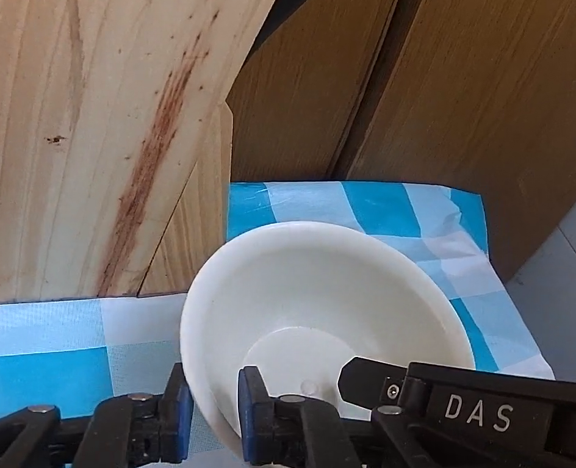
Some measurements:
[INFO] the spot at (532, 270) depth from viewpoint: 22.2 inches
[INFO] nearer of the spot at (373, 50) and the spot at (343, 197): the spot at (373, 50)
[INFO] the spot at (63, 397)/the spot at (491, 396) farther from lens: the spot at (63, 397)
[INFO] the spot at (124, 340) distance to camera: 7.6 inches
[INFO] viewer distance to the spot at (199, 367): 5.7 inches
